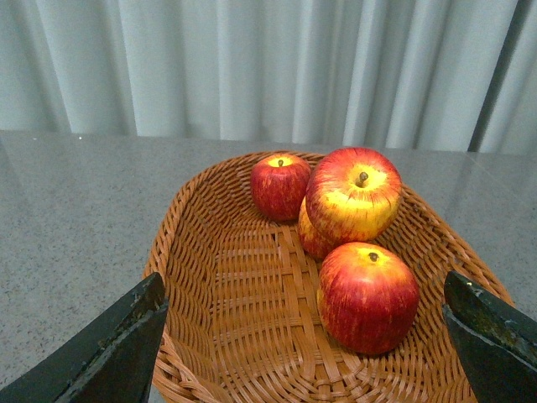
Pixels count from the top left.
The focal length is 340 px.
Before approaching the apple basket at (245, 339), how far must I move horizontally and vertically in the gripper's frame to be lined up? left: 25 millimeters, then down: 137 millimeters
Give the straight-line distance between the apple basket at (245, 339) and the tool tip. about 163 millimeters
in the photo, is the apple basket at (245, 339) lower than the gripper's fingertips yes
